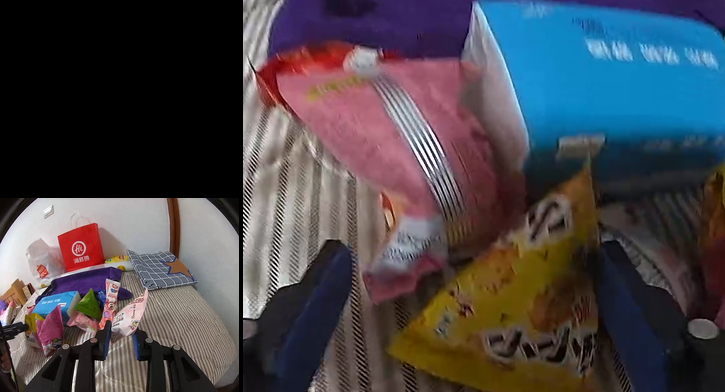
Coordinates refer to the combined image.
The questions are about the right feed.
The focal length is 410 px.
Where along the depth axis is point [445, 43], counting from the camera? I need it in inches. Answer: roughly 7.5 inches
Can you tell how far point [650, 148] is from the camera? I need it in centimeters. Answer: roughly 14.9 centimeters
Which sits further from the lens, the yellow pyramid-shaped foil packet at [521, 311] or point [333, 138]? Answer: point [333, 138]
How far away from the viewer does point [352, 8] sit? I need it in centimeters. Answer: roughly 21.5 centimeters
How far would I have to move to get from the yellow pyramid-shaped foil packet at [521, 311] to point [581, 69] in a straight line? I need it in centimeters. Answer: roughly 9.3 centimeters
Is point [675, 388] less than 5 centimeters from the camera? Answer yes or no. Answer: no
